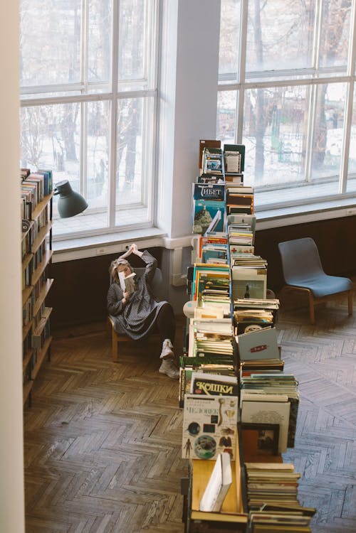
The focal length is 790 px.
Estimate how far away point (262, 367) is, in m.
5.285
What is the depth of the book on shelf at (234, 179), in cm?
831.2
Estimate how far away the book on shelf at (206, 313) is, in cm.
586.3
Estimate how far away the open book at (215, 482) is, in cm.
399.6
